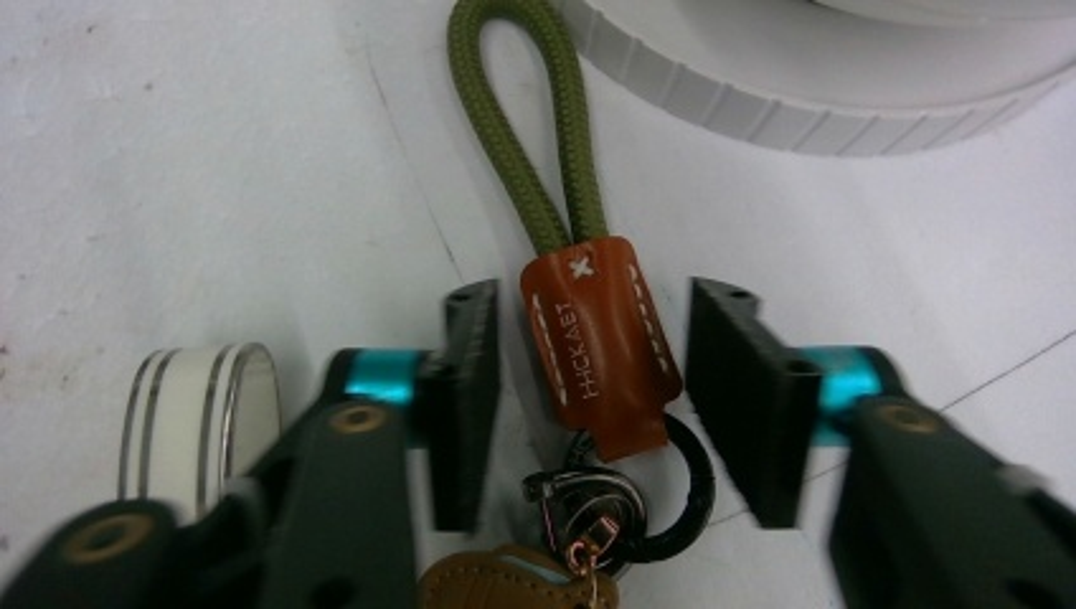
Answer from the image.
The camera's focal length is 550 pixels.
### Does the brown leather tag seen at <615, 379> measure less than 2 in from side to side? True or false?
True

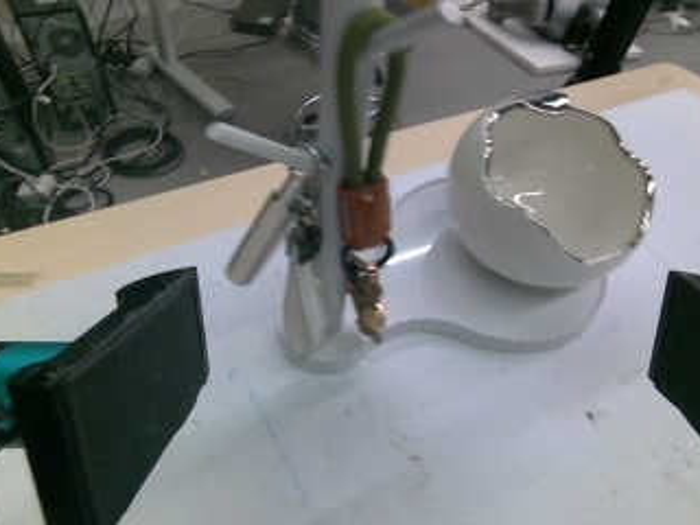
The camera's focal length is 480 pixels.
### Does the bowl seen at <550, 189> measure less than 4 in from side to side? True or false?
False

